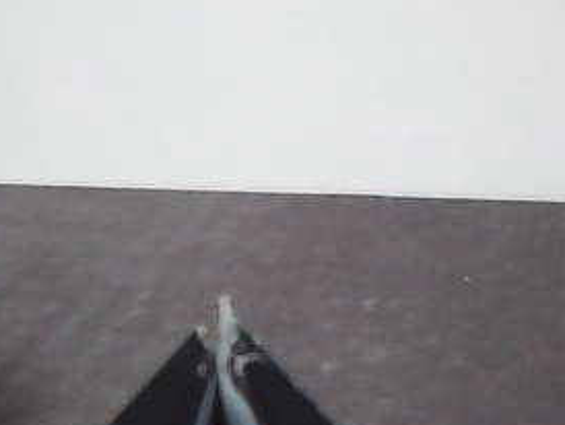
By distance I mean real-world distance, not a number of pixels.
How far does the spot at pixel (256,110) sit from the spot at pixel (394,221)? About 6.3 inches.
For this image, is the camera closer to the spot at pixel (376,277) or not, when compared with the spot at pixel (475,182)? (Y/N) Y.
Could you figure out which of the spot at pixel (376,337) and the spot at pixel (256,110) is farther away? The spot at pixel (256,110).
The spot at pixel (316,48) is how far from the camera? About 31.3 inches.
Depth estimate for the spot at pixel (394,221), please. About 31.0 inches.
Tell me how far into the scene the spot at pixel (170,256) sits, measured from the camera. About 29.4 inches.
